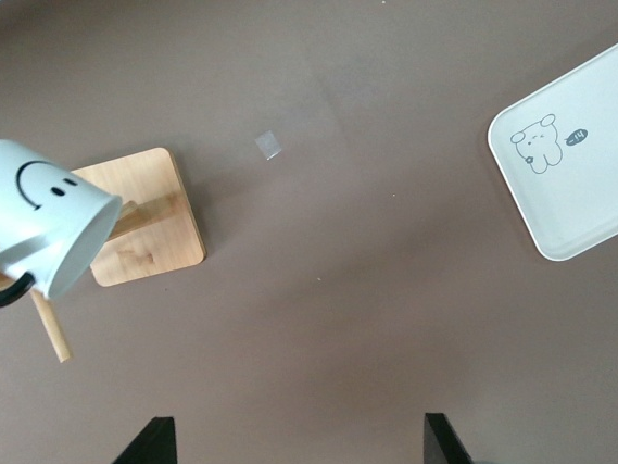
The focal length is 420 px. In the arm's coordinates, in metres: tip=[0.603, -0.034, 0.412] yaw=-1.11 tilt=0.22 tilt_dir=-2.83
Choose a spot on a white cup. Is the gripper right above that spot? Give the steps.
White cup: at (49, 220)
Where the gripper would land: (331, 219)
Gap right in the picture ≈ -0.165 m
Gap up in the picture ≈ 0.062 m
Picture right, in the arm's axes = (cos(yaw), sin(yaw)) = (cos(-1.11), sin(-1.11)) = (0.445, -0.896)
Picture up, in the arm's axes = (-sin(yaw), cos(yaw)) = (0.896, 0.445)
Move = gap right × picture right + gap up × picture up = -0.165 × (0.445, -0.896) + 0.062 × (0.896, 0.445) = (-0.018, 0.175) m
Target = tip + move = (0.603, -0.034) + (-0.018, 0.175) = (0.585, 0.141) m
Distance to move = √((-0.018)² + 0.175²) = 0.176 m
Lined up (within 0.02 m)? 0.176 ≥ 0.02, so no
